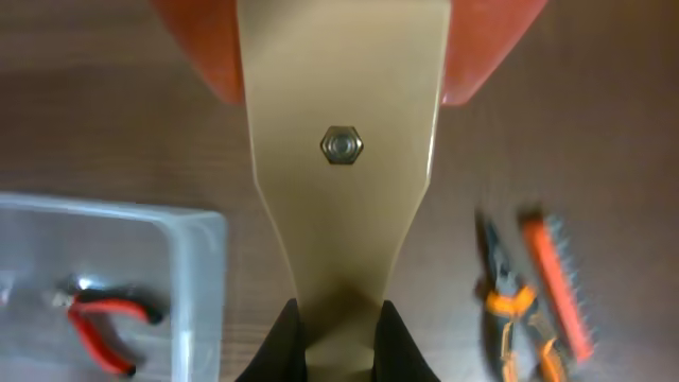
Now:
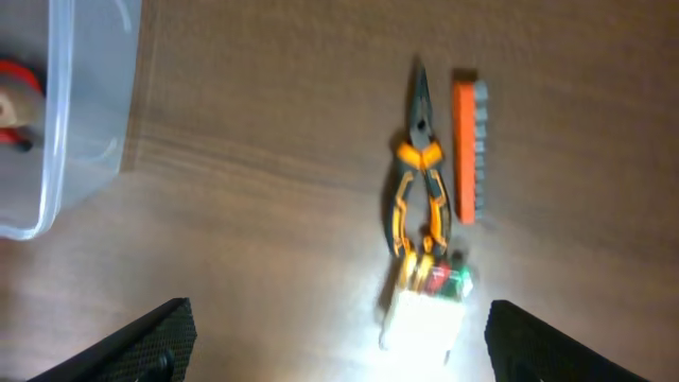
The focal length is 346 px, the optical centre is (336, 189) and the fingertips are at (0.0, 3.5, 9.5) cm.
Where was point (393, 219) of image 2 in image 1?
[503, 371]
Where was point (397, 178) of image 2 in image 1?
[496, 332]
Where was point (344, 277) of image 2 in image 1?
out of view
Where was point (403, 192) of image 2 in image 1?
[507, 345]
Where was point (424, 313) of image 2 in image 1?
out of view
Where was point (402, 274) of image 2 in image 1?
out of view
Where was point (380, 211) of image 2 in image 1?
[485, 364]
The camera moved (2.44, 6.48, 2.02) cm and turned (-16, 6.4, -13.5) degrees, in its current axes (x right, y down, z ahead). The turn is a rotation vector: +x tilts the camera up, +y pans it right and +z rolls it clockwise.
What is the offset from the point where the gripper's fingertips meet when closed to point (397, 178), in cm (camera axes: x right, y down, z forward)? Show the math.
Same point in image 1: (496, 332)
Lens distortion: small
Corrected for the turn = (496, 332) rotated by (16, -6.4, 13.5) degrees = (419, 250)
Disparity in y = 250 - 178 = 72 px
Pixels from centre = 250 - 189 = 61 px
Depth = (focal length * move down - pixels from centre * move ahead) / disparity = (346 * 6.48 - 61 * 2.02) / 72 = (2242.08 - 123.22) / 72 = 2118.86 / 72 = 29.4 cm
Right of the camera = (x - centre x) * depth / focal length = (397 - 336) * 29.4 / 346 = 5.2 cm
Down from the camera = (y - centre y) * depth / focal length = (178 - 189) * 29.4 / 346 = -0.9 cm
Offset = (right, down, depth) - fingertips = (5.2, -0.9, 29.4) - (0.0, 3.5, 9.5) = (5.2, -4.4, 19.9) cm
Would closing now pinch that exact spot? no
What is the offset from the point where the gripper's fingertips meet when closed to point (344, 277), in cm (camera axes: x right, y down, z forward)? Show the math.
Same point in image 1: out of view, so can't triangulate
Depth: about 34.6 cm
Right of the camera = (x - centre x) * depth / focal length = (344 - 336) * 34.6 / 346 = 0.8 cm
Down from the camera = (y - centre y) * depth / focal length = (277 - 189) * 34.6 / 346 = 8.8 cm
Offset = (right, down, depth) - fingertips = (0.8, 8.8, 34.6) - (0.0, 3.5, 9.5) = (0.8, 5.3, 25.1) cm
Would closing now pinch that exact spot? no
